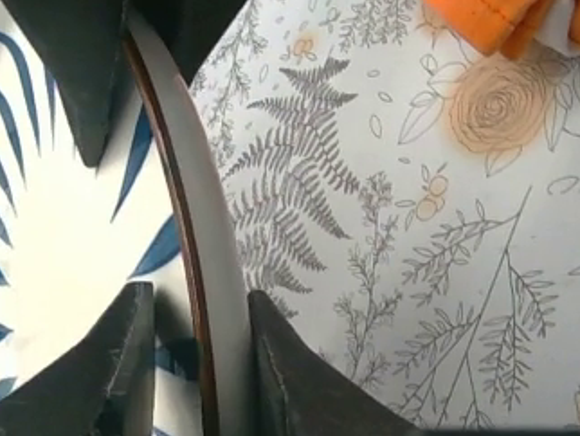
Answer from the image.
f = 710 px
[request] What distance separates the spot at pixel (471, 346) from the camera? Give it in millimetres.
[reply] 261 millimetres
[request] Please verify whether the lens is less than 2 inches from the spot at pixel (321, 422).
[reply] no
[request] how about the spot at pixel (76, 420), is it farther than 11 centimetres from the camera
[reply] no
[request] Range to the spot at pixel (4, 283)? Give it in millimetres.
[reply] 234 millimetres
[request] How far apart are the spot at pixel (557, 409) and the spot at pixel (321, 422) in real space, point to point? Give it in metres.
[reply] 0.180 metres
